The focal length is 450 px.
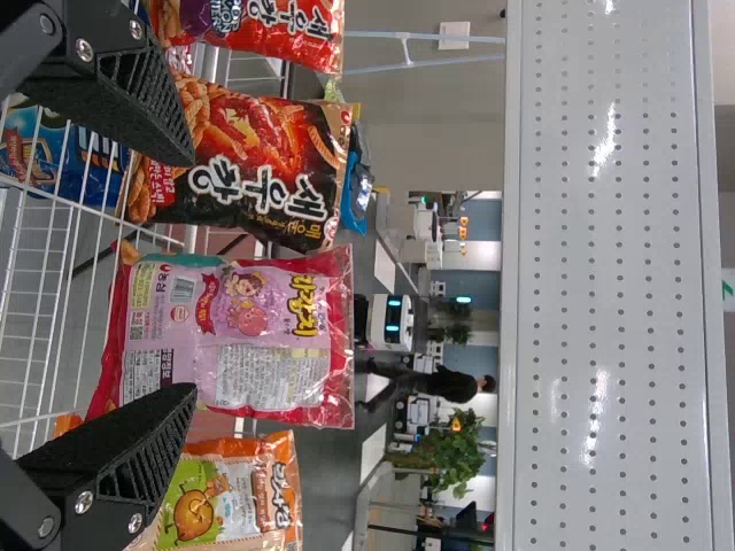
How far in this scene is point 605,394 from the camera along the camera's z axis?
0.410 meters

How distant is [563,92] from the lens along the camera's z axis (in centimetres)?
45.8

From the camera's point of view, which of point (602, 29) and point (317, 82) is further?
point (317, 82)

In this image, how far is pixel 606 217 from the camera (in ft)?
1.423

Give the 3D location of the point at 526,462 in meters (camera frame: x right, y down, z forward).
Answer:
(0.141, 0.175, 0.414)

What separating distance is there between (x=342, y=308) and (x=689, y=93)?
40.2 cm

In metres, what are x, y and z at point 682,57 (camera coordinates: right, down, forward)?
(0.309, -0.215, 0.447)

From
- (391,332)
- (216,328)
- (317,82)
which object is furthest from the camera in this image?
(391,332)

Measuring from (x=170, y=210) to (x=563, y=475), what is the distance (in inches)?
17.07

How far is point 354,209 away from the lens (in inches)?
68.95

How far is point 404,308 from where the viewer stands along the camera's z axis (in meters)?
4.815

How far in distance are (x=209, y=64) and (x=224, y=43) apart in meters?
0.098

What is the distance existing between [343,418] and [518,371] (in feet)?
0.560

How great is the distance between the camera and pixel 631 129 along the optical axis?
44.3 centimetres

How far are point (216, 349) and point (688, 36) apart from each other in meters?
0.546

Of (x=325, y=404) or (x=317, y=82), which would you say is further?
(x=317, y=82)

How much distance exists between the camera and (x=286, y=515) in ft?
1.404

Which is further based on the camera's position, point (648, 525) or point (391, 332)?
point (391, 332)

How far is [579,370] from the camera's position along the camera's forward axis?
0.417 meters

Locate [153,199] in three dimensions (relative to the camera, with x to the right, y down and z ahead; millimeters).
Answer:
(-201, -68, 412)

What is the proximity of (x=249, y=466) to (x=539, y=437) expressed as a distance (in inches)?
10.64

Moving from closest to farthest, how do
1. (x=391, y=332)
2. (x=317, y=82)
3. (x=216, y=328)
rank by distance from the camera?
(x=216, y=328), (x=317, y=82), (x=391, y=332)

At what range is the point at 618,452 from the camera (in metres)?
0.402
